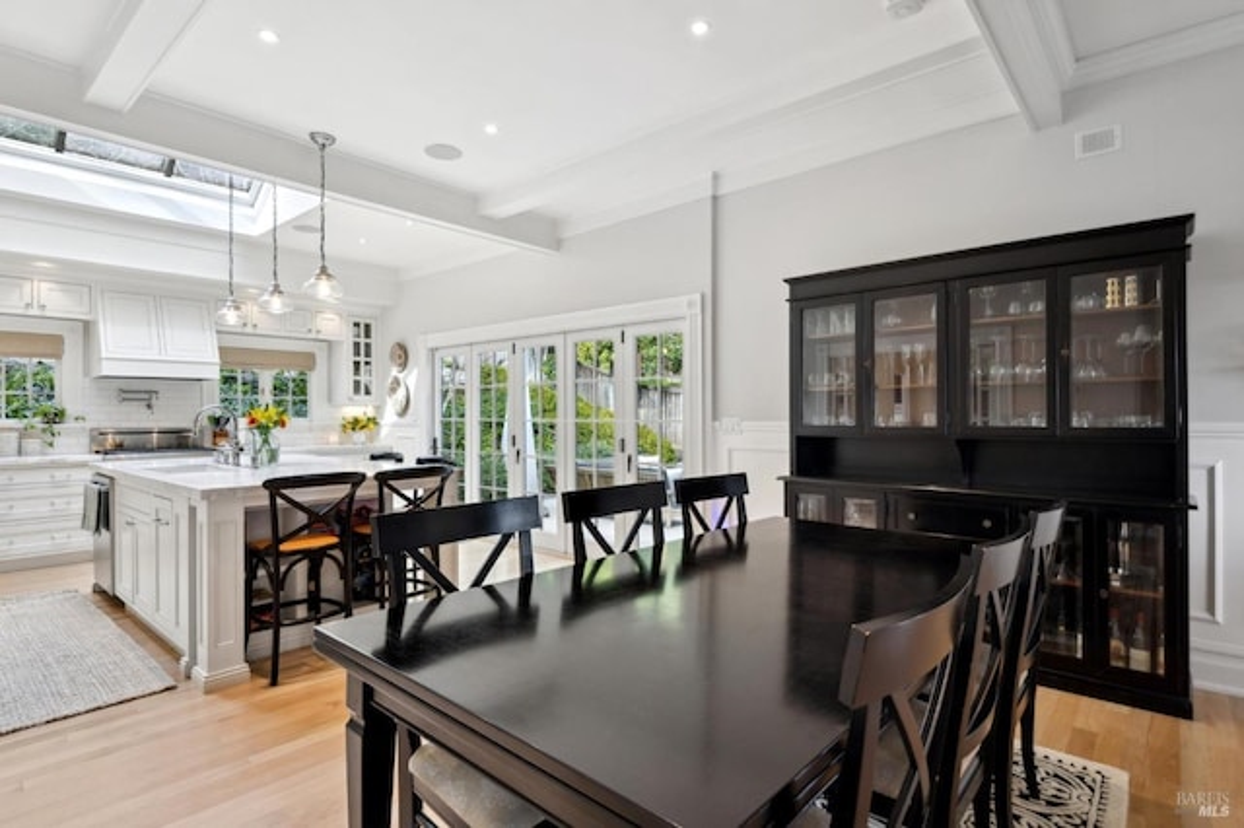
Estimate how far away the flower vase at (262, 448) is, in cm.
434.8
